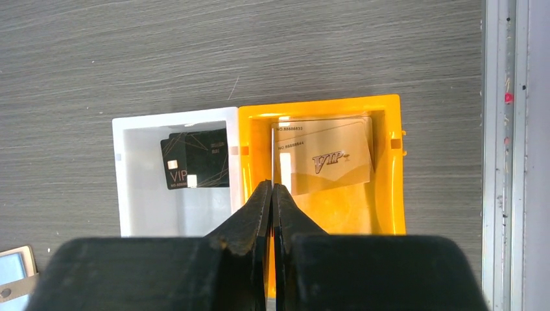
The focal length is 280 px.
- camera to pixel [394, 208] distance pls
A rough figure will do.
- approximately 0.20 m
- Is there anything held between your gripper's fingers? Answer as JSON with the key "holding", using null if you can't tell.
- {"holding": null}
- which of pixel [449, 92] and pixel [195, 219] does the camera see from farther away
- pixel [195, 219]
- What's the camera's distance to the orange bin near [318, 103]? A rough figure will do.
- approximately 0.21 m
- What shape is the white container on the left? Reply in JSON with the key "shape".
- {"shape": "rectangular"}
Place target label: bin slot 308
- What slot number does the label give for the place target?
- Slot 308
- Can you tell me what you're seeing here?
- Two open bins, one white and one yellow-orange, sit side by side on a grey wood-grain surface with VIP cards inside them, and my dark gripper is in the foreground.
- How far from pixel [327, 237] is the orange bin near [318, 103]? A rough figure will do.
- approximately 0.18 m
